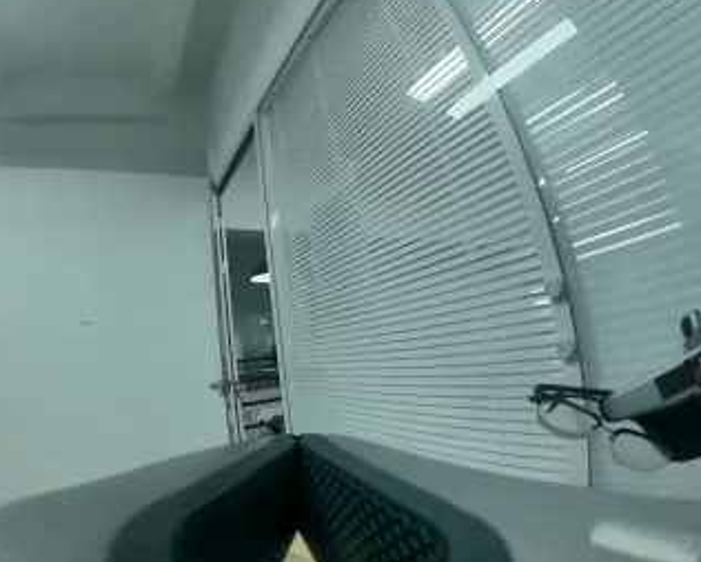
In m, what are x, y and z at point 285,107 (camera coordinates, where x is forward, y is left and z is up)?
(1.355, 0.270, 0.772)

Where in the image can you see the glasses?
(626,443)

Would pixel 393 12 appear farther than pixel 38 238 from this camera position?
No

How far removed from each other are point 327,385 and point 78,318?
63.04 inches

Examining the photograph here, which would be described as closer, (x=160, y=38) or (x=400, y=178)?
(x=400, y=178)

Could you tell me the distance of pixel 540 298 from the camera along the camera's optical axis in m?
0.594

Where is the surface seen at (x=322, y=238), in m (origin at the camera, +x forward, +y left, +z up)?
(1.165, 0.095, 0.148)

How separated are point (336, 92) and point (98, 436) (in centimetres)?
219.2

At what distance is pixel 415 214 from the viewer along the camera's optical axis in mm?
832

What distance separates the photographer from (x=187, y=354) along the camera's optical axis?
196.5 cm

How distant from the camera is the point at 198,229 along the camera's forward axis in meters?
2.161

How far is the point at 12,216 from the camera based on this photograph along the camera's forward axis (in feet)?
4.641

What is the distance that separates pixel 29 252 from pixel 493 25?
245.0cm

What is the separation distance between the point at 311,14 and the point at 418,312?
114.1cm

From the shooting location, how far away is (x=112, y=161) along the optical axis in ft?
6.303

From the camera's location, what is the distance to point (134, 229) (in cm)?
189.4

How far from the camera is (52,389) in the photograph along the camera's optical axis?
4.696ft

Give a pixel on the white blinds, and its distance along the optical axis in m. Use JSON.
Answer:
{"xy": [453, 243], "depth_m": 0.746}

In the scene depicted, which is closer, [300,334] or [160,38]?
[300,334]
